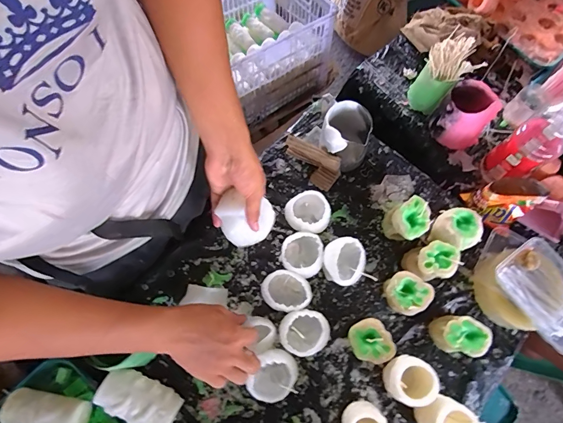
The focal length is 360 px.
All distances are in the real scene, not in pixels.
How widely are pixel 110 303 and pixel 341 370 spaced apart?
0.38 meters

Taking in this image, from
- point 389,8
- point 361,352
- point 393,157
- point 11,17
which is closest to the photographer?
point 11,17

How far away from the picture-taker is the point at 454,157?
707mm

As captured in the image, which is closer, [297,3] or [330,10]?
[330,10]

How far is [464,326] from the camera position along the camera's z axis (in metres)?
0.55

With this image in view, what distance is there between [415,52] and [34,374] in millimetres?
929

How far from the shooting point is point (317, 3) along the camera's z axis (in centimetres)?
94.6

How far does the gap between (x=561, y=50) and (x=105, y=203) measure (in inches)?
36.24

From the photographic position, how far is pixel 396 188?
0.69 m

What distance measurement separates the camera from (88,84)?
317 millimetres

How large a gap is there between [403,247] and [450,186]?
173mm

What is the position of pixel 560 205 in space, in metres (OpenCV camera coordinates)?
(0.497, -0.010, 0.612)

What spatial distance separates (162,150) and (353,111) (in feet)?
1.13

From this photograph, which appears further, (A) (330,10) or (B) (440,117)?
(A) (330,10)

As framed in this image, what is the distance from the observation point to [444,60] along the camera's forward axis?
24.45 inches

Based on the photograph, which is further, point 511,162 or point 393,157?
point 393,157

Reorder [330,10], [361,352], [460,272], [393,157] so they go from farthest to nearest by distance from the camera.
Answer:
1. [330,10]
2. [393,157]
3. [460,272]
4. [361,352]

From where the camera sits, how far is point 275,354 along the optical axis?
56.0cm

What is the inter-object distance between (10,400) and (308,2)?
1040 millimetres

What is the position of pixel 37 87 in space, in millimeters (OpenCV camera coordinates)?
(-172, -88, 273)

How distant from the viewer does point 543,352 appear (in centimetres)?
82.7

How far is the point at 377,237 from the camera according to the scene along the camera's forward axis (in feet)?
2.20

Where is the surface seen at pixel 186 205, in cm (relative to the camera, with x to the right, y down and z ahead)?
(-14.9, -0.9, 59.0)
